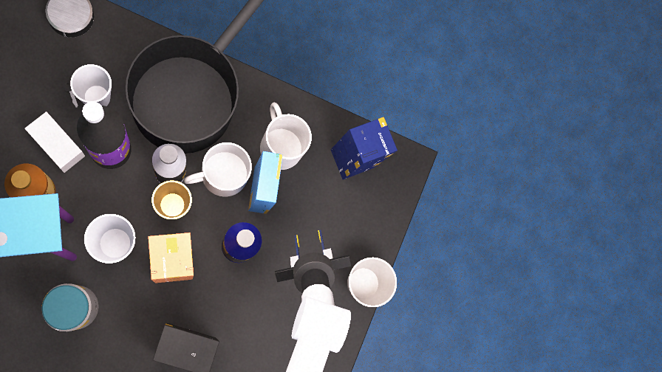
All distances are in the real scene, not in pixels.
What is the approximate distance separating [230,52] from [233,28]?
0.998 metres

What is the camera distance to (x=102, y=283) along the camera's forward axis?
1.457 meters

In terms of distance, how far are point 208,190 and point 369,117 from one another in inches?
41.29

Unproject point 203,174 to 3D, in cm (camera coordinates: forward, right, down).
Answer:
(144.8, -23.4, -2.1)

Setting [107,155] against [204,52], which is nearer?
[107,155]

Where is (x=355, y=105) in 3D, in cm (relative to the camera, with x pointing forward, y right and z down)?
(247.5, 7.8, -25.1)

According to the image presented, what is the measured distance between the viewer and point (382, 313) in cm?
239.2

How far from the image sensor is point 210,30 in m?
2.427

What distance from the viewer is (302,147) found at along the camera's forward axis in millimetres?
1541

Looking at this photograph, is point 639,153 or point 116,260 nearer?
point 116,260

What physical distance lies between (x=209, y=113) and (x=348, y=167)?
0.960ft

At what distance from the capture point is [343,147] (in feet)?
4.823

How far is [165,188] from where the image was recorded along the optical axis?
145.7 cm

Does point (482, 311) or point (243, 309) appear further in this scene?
point (482, 311)

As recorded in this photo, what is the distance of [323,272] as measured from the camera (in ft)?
4.117

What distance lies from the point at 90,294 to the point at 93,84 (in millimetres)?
401

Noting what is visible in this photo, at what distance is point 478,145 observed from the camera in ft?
8.300
